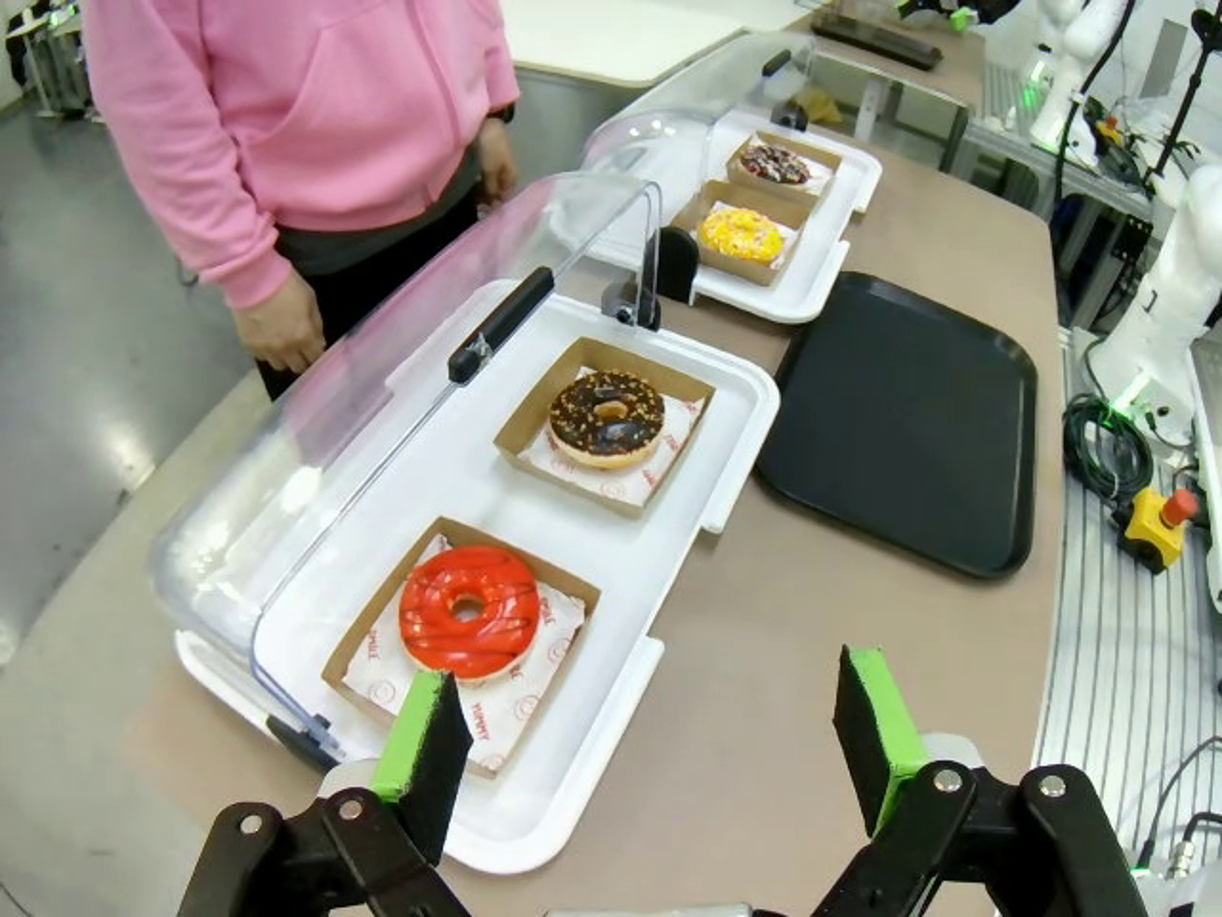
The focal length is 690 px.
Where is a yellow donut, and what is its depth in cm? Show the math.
Location: (739, 234)
Endpoints: (702, 224), (782, 242)
Span in pixels = sqrt((782 - 702)^2 + (242 - 224)^2) = 82 px
Physical span ≈ 9.0 cm
Distance = focal length * physical span / span in pixels = 690 * 9.0 / 82 = 75.7 cm
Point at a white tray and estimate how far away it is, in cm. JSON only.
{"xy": [795, 300], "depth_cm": 69.0}
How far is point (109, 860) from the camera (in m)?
0.82
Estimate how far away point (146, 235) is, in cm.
217.1
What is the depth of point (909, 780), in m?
0.10
